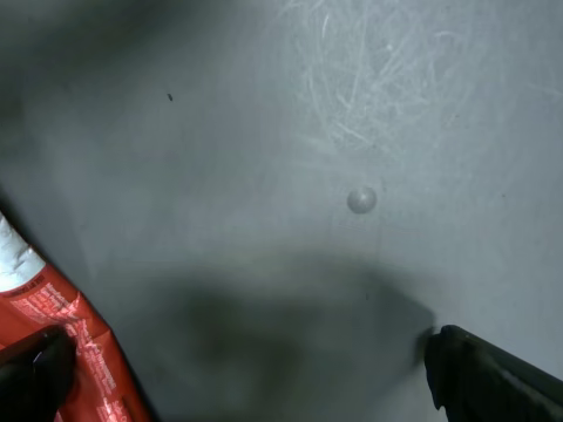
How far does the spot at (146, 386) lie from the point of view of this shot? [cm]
10.5 centimeters
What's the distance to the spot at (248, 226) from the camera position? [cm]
9.4 centimeters
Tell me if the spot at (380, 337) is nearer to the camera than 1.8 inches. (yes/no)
no
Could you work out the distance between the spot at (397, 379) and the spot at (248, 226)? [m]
0.064 meters
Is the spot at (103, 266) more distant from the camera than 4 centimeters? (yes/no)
yes
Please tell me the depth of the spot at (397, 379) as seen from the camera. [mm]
112 millimeters
